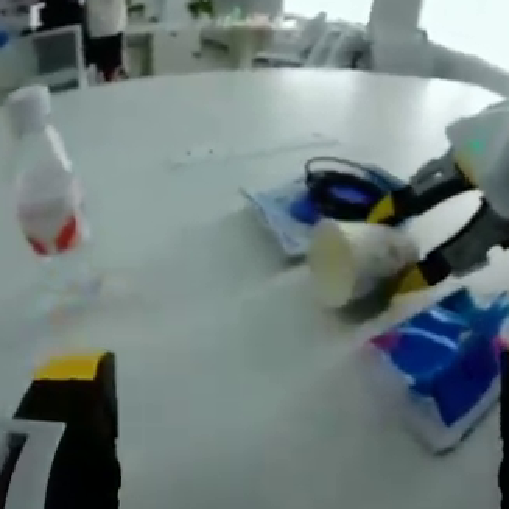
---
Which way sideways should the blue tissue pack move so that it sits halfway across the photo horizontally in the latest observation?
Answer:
left
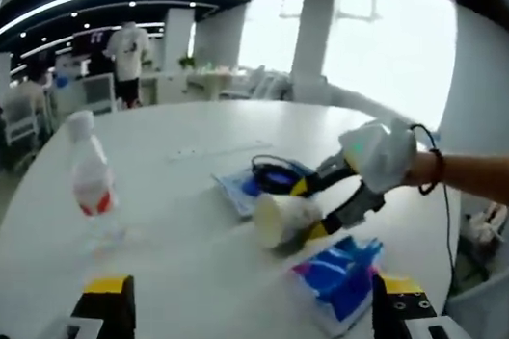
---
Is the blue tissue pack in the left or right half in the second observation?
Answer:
right
